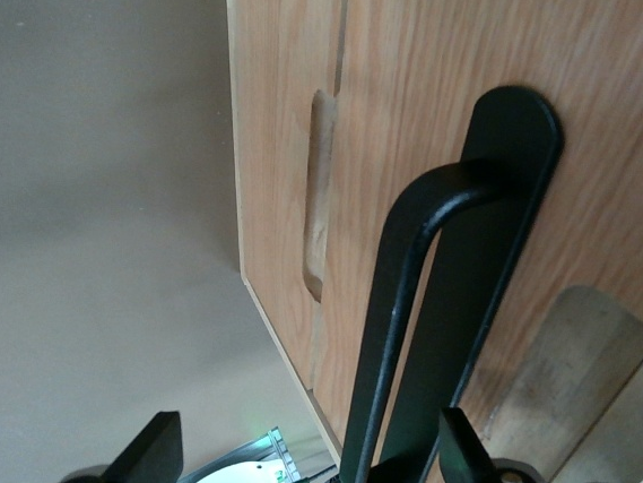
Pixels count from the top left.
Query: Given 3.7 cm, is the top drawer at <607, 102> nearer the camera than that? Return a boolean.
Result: False
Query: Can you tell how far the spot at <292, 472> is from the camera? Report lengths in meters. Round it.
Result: Around 0.71 m
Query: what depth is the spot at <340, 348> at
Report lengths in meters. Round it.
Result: Around 0.25 m
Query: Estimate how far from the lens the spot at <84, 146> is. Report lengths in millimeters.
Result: Around 318 mm
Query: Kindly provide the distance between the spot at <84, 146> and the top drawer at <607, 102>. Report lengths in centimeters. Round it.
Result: Around 32 cm
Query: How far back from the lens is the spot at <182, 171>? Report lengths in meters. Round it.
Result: Around 0.36 m
